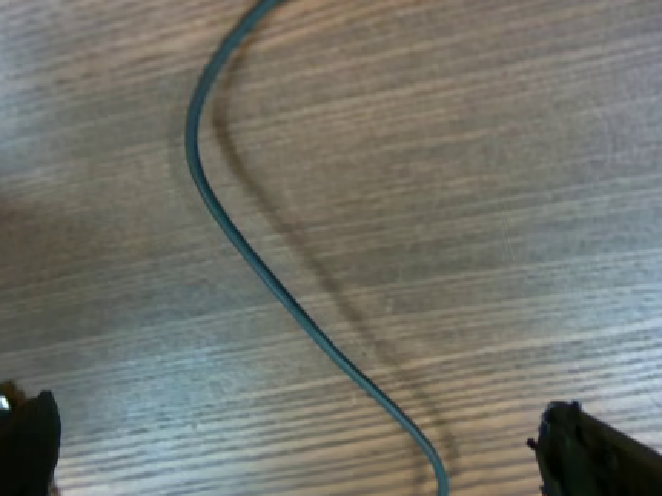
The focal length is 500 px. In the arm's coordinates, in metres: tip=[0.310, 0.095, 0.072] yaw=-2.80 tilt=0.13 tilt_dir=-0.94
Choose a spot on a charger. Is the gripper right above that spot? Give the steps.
Charger: at (274, 280)
Spot straight below the gripper: (309, 269)
Gap right in the image: about -0.011 m
Gap up in the image: about 0.002 m
Image right, in the arm's axes = (cos(yaw), sin(yaw)) = (cos(-2.80), sin(-2.80)) = (-0.942, -0.335)
Image up, in the arm's axes = (-sin(yaw), cos(yaw)) = (0.335, -0.942)
Move = gap right * image right + gap up * image up = -0.011 * (-0.942, -0.335) + 0.002 * (0.335, -0.942) = (0.011, 0.002) m
Goal = tip + move = (0.310, 0.095) + (0.011, 0.002) = (0.321, 0.097) m
Distance to move = sqrt(0.011^2 + 0.002^2) = 0.011 m
Lined up (within 0.02 m)? 0.011 < 0.02, so yes
